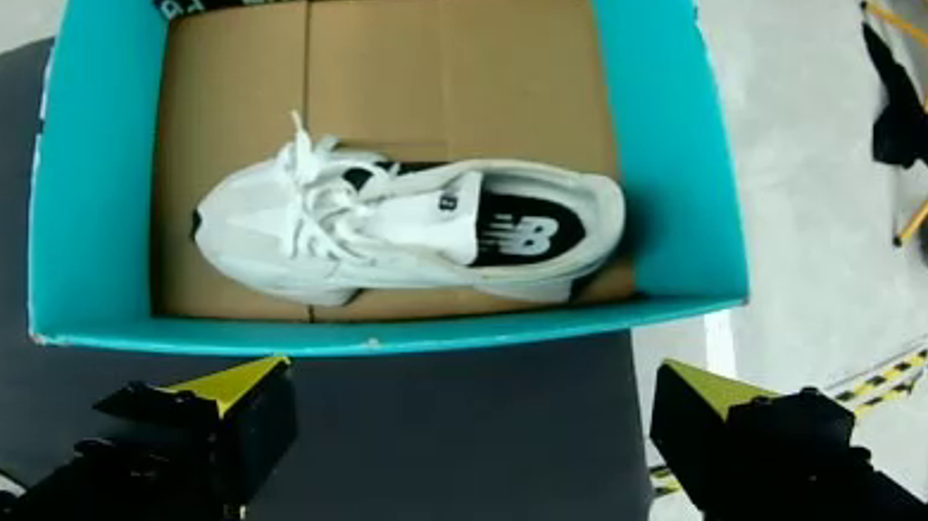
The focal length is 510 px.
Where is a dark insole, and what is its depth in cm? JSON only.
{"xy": [524, 229], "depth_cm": 30.7}
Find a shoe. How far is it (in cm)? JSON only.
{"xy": [312, 224], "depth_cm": 28.7}
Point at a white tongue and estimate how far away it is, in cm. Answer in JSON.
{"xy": [439, 222], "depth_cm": 27.2}
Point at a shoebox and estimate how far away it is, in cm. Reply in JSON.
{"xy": [443, 15], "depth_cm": 41.6}
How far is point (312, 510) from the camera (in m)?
0.328
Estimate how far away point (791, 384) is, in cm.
117.6
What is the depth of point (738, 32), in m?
1.393
